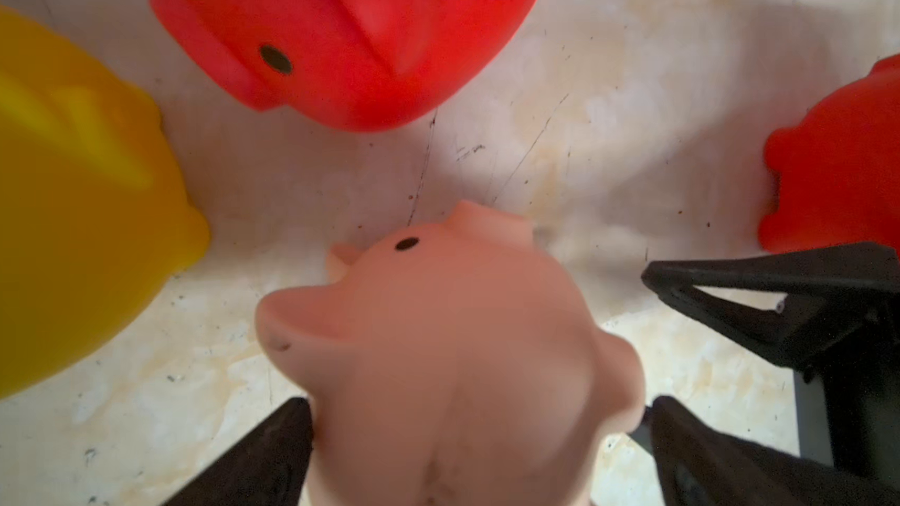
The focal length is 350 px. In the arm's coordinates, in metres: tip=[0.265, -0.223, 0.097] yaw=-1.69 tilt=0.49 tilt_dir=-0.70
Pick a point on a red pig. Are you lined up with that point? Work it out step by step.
Red pig: at (341, 10)
Spot straight below the gripper: (428, 311)
Error right in the image ≈ -0.031 m
Error up in the image ≈ 0.092 m
Image right, in the arm's axes = (cos(yaw), sin(yaw)) = (cos(-1.69), sin(-1.69)) = (-0.119, -0.993)
Image up, in the arm's axes = (-sin(yaw), cos(yaw)) = (0.993, -0.119)
Move = error right × image right + error up × image up = -0.031 × (-0.119, -0.993) + 0.092 × (0.993, -0.119) = (0.095, 0.020) m
Goal = tip + move = (0.265, -0.223) + (0.095, 0.020) = (0.360, -0.203) m
Distance to move = √(0.095² + 0.020²) = 0.097 m
Lined up (within 0.02 m)? 0.097 ≥ 0.02, so no
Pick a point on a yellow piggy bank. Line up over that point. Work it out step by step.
Yellow piggy bank: at (86, 224)
Spot straight below the gripper: (428, 311)
Error right in the image ≈ -0.091 m
Error up in the image ≈ 0.050 m
Image right, in the arm's axes = (cos(yaw), sin(yaw)) = (cos(-1.69), sin(-1.69)) = (-0.119, -0.993)
Image up, in the arm's axes = (-sin(yaw), cos(yaw)) = (0.993, -0.119)
Move = error right × image right + error up × image up = -0.091 × (-0.119, -0.993) + 0.050 × (0.993, -0.119) = (0.060, 0.084) m
Goal = tip + move = (0.265, -0.223) + (0.060, 0.084) = (0.325, -0.139) m
Distance to move = √(0.060² + 0.084²) = 0.103 m
Lined up already (within 0.02 m)? 0.103 ≥ 0.02, so no
